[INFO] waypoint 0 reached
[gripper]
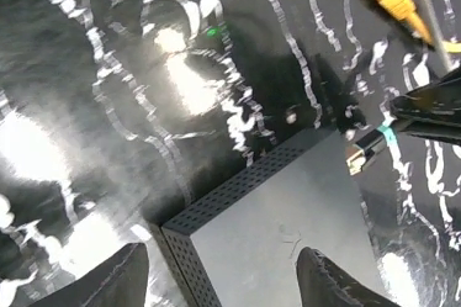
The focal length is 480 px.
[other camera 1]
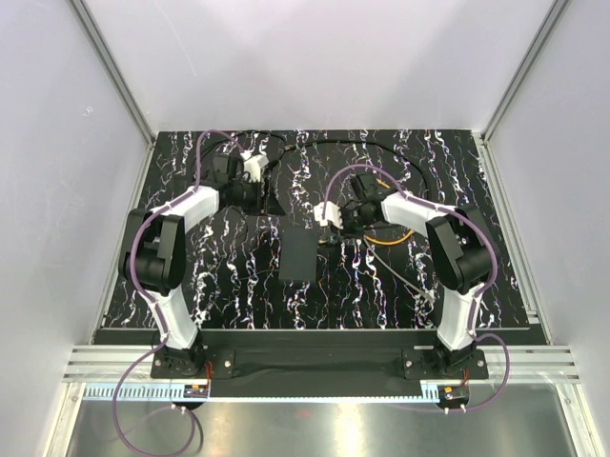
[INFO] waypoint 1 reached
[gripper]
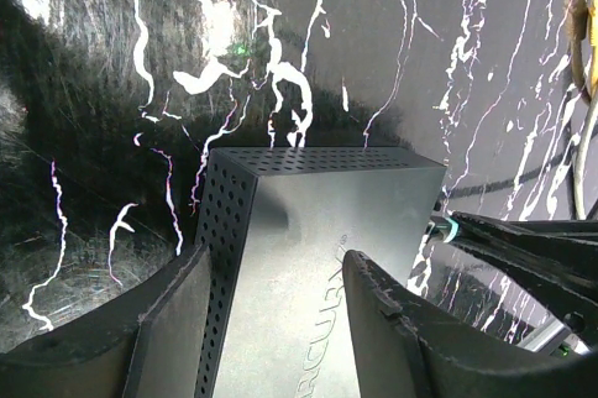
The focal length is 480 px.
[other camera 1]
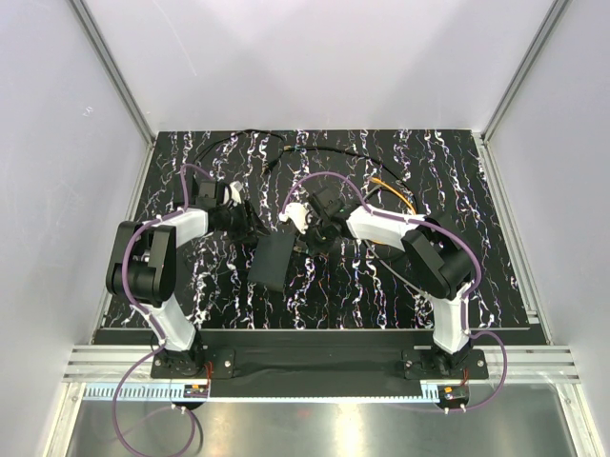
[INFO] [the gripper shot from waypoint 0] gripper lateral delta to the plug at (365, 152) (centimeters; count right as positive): 7.8
